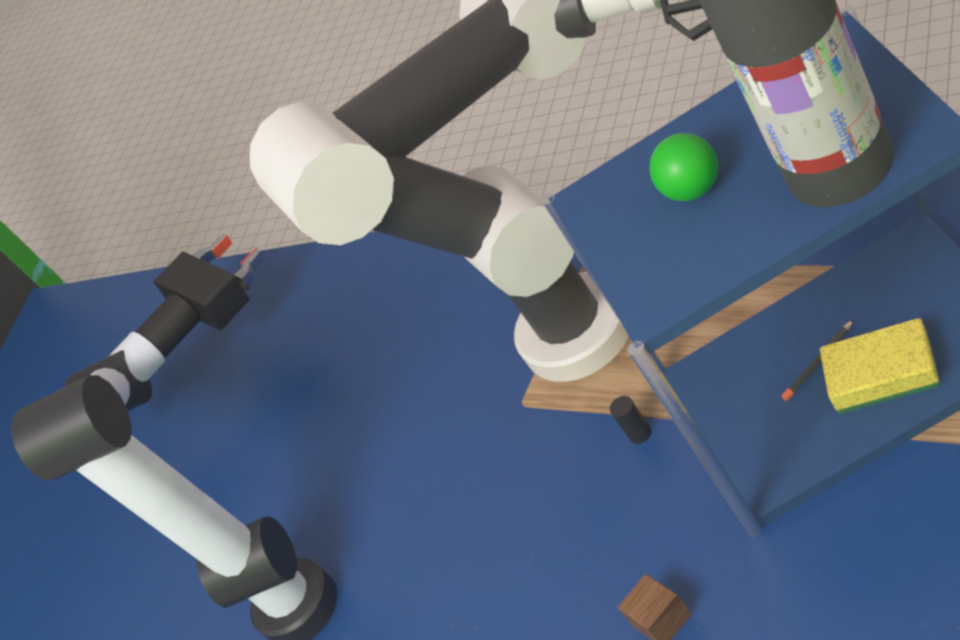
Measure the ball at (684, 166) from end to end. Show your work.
Actual span ≈ 5.5 cm
Endpoints: (660, 191), (707, 143)
Span in the image = sqrt((707 - 660)^2 + (191 - 143)^2) = 67 px
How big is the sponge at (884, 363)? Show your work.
Actual span ≈ 9.8 cm
Endpoints: (826, 380), (931, 351)
Span in the image = sqrt((931 - 826)^2 + (380 - 351)^2) = 109 px
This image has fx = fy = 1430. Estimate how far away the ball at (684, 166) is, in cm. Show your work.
Depth = focal length * actual span / span in the image = 1430 * 5.5 / 67 = 117.4 cm
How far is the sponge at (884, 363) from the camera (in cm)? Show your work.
Depth = focal length * actual span / span in the image = 1430 * 9.8 / 109 = 128.6 cm
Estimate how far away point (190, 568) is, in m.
1.655
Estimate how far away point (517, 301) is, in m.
1.507
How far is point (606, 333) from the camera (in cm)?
152.3
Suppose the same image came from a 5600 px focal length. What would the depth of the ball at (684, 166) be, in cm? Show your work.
Depth = focal length * actual span / span in the image = 5600 * 5.5 / 67 = 459.7 cm
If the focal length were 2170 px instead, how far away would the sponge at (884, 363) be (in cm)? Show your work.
Depth = focal length * actual span / span in the image = 2170 * 9.8 / 109 = 195.1 cm
